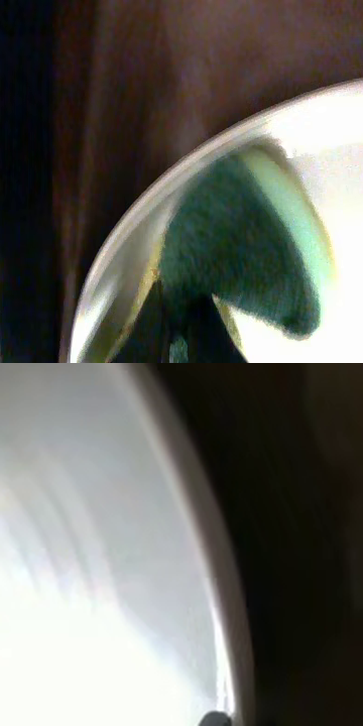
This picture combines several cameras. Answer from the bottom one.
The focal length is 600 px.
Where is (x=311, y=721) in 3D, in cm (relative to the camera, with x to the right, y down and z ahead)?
(2.2, 3.0, 10.1)

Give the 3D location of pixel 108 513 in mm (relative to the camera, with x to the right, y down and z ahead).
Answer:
(-13, -6, 113)

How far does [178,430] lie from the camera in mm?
101

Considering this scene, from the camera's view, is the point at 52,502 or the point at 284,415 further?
the point at 52,502

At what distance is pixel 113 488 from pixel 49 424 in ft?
0.062

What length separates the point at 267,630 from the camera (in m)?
0.102

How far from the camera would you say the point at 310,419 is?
0.090 m

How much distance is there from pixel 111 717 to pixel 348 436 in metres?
0.075

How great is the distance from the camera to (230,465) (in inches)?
3.90

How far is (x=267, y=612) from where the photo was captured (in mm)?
101

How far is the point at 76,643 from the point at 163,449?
0.048 meters

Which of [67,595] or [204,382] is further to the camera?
[67,595]

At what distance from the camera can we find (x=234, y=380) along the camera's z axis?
96 millimetres

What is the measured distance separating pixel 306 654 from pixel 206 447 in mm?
38

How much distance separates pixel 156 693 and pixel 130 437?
4.8 cm

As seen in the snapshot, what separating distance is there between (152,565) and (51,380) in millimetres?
39

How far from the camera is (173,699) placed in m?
0.114

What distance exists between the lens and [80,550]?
12.0 cm

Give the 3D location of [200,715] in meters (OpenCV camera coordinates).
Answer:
(0.004, 0.031, 0.111)

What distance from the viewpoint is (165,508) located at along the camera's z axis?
10.5cm
